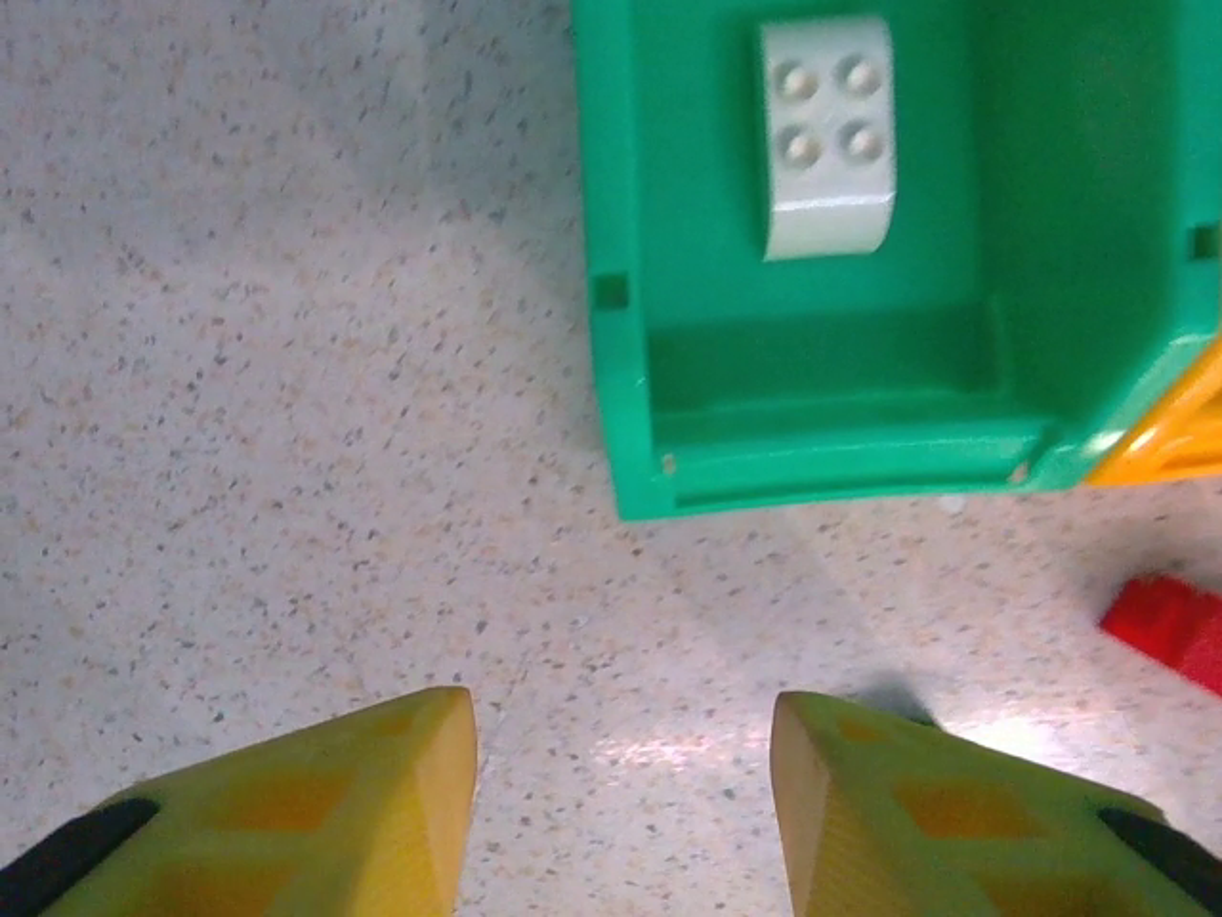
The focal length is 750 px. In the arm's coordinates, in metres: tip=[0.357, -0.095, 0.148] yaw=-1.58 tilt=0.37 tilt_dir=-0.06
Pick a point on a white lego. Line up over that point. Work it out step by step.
White lego: pixel (829, 67)
Where the gripper would land: (616, 523)
Gap right in the image: about 0.055 m
Gap up in the image: about 0.123 m
Image right, in the arm's axes = (cos(yaw), sin(yaw)) = (cos(-1.58), sin(-1.58)) = (-0.009, -1.000)
Image up, in the arm's axes = (-sin(yaw), cos(yaw)) = (1.000, -0.009)
Move = gap right * image right + gap up * image up = 0.055 * (-0.009, -1.000) + 0.123 * (1.000, -0.009) = (0.123, -0.056) m
Goal = tip + move = (0.357, -0.095) + (0.123, -0.056) = (0.480, -0.151) m
Distance to move = sqrt(0.123^2 + (-0.056)^2) = 0.135 m
Lined up to begin with (within 0.02 m)? 0.135 >= 0.02, so no
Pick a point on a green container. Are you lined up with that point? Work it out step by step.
Green container: pixel (1033, 300)
Where the gripper would land: (616, 523)
Gap right in the image: about 0.107 m
Gap up in the image: about 0.063 m
Image right, in the arm's axes = (cos(yaw), sin(yaw)) = (cos(-1.58), sin(-1.58)) = (-0.009, -1.000)
Image up, in the arm's axes = (-sin(yaw), cos(yaw)) = (1.000, -0.009)
Move = gap right * image right + gap up * image up = 0.107 * (-0.009, -1.000) + 0.063 * (1.000, -0.009) = (0.062, -0.108) m
Goal = tip + move = (0.357, -0.095) + (0.062, -0.108) = (0.419, -0.203) m
Distance to move = sqrt(0.062^2 + (-0.108)^2) = 0.125 m
Lined up (within 0.02 m)? 0.125 >= 0.02, so no
